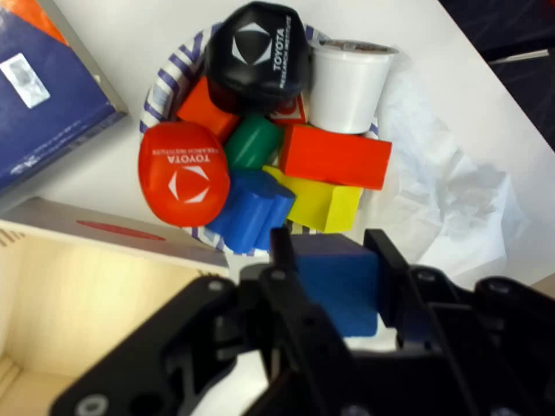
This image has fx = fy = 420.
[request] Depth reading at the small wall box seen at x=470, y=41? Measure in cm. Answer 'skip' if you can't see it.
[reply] skip
[request] Where in the image can you see any box? Answer 'skip' if you can't see it.
[reply] x=66, y=221
[request] Along the viewing direction, how far away is the blue block seen at x=344, y=288? Measure in cm. Answer 'skip' if you can't see it.
[reply] 14.8 cm
[request] At which pixel can you see a striped bowl, and how far away, in cm? Answer 'skip' if you can't see it.
[reply] x=168, y=86, 24.9 cm
